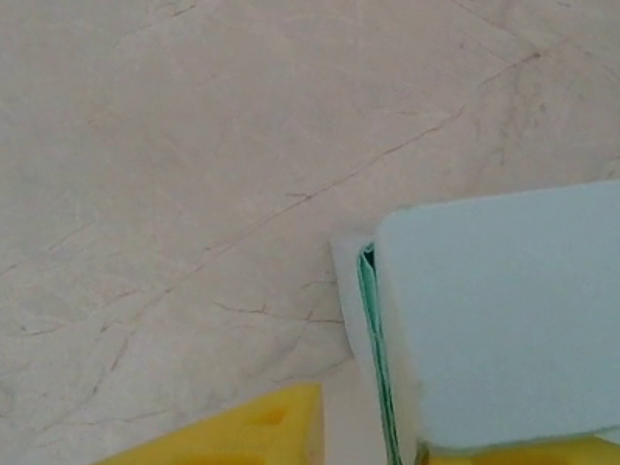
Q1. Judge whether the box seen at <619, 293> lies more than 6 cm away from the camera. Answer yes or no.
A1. yes

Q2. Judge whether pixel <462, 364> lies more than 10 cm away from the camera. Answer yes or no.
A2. no

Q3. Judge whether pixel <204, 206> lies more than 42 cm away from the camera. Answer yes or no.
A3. no

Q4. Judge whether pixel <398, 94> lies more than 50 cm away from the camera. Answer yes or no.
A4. no

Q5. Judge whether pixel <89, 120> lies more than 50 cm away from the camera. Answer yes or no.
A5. no

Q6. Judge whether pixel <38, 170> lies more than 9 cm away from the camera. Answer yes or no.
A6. yes

